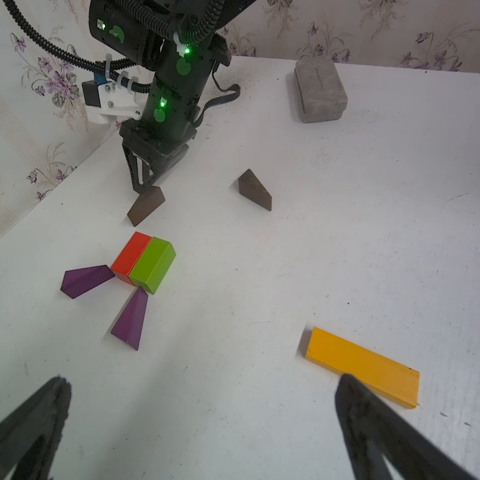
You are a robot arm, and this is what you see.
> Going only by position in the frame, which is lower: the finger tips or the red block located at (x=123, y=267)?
the finger tips
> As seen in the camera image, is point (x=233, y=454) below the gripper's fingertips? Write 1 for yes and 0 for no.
1
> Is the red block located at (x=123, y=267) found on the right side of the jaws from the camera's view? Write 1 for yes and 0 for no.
0
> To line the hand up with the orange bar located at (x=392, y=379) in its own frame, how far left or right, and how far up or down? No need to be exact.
17 centimetres to the right / 13 centimetres down
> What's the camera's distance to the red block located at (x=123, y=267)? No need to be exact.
34 centimetres
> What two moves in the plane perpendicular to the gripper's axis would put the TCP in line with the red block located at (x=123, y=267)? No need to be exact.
10 centimetres to the left / 10 centimetres down
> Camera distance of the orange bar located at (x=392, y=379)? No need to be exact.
24 centimetres
